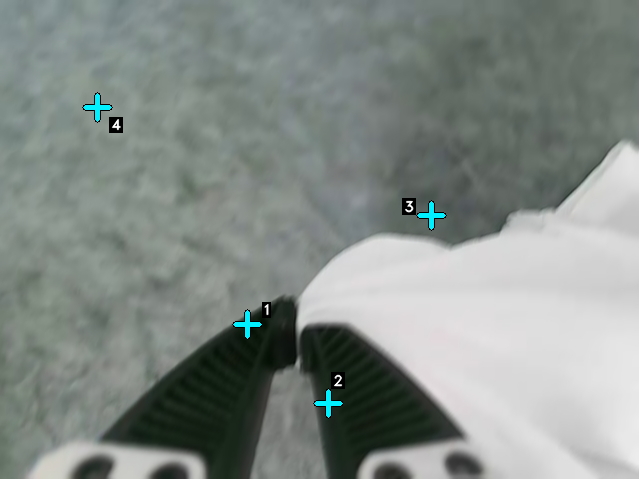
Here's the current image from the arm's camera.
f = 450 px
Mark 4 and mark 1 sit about 16.8 cm from each other.
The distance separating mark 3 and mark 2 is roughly 16.1 cm.
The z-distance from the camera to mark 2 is 9.5 cm.
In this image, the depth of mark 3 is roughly 23.8 cm.
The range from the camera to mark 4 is 23.1 cm.
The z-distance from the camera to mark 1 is 12.2 cm.
